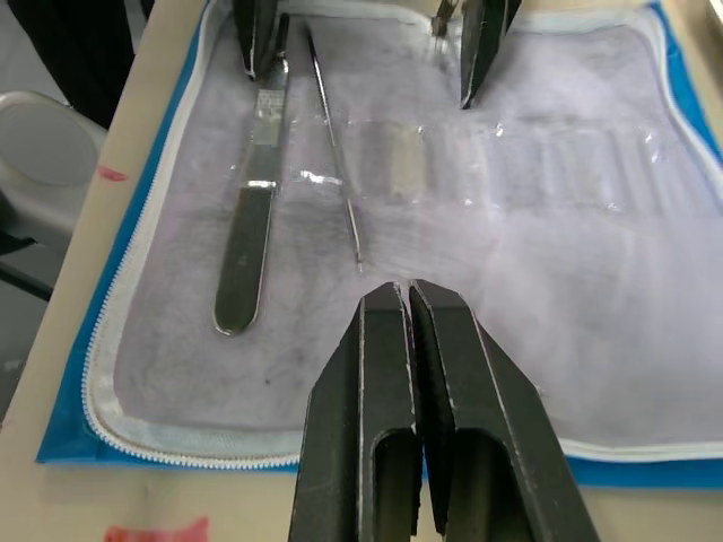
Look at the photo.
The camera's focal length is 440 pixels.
**Question:** How far apart are the spot at (409, 177) and the spot at (450, 137) in real space, point to point in m?
**Answer:** The spot at (409, 177) and the spot at (450, 137) are 0.022m apart.

**Question:** Guess how far the spot at (289, 211) is from the lens. Measure in m.
**Answer:** The camera sees the spot at (289, 211) at a depth of 0.128m.

**Question:** Give me the range from the camera to the spot at (450, 137). Measure in m.
**Answer:** As far as I can tell, the spot at (450, 137) is 0.144m from the camera.

**Question:** Can you see whether the spot at (426, 146) or the spot at (220, 326) is farther from the camera?
**Answer:** Comparing the spot at (220, 326) and the spot at (426, 146), the more distant object is the spot at (426, 146).

**Question:** How far back from the lens is the spot at (409, 177) in m?
**Answer:** From where the picture was taken, the spot at (409, 177) is about 0.136m away.

